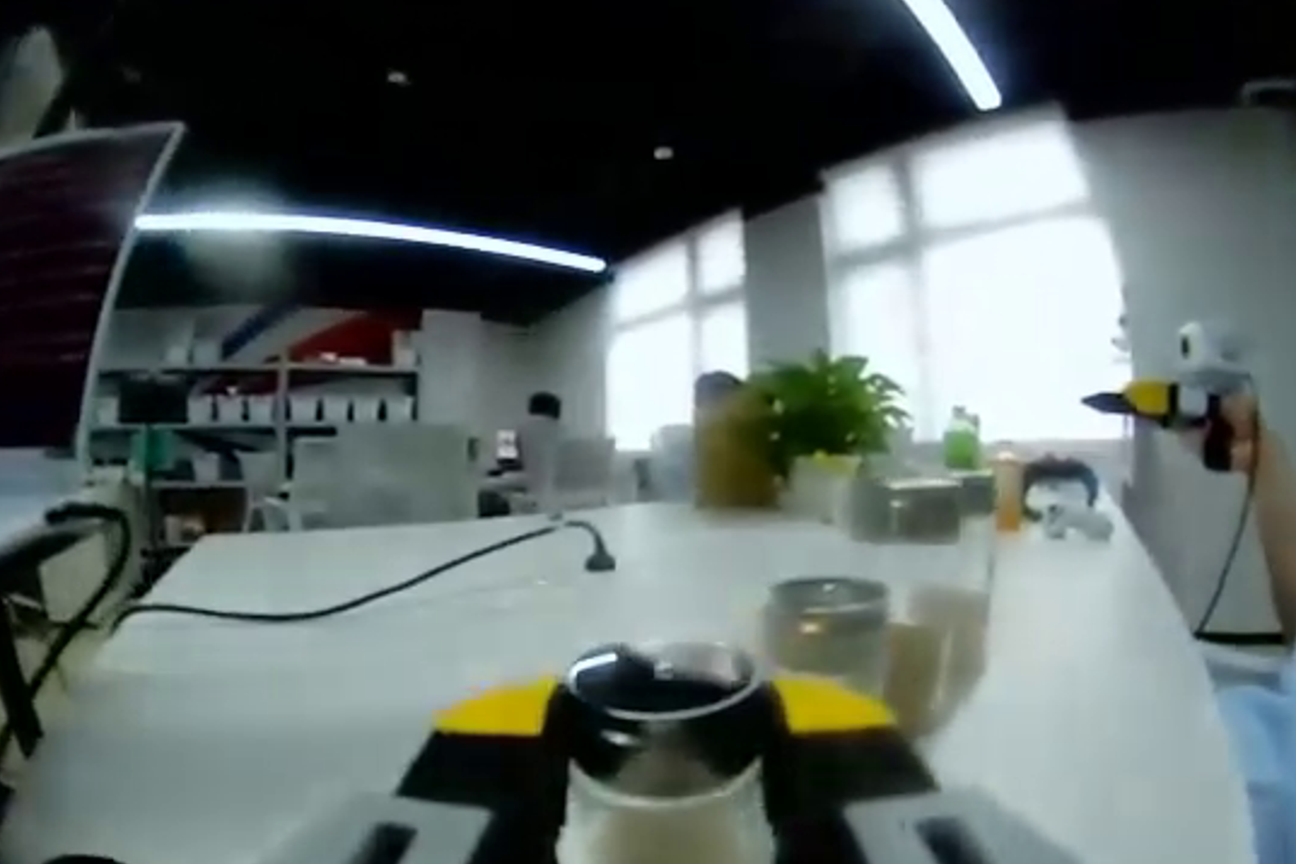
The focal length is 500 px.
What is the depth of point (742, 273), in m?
3.37
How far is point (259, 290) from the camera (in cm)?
357.8
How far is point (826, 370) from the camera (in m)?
1.06
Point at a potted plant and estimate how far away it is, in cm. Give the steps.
Location: (833, 413)
Opposite edges: (758, 375), (861, 459)
Apparent span = √((861 - 758)² + (459 - 375)²) = 133 px
True span ≈ 29.3 cm
Depth = focal length · true span / apparent span = 500 · 29.3 / 133 = 110.2 cm
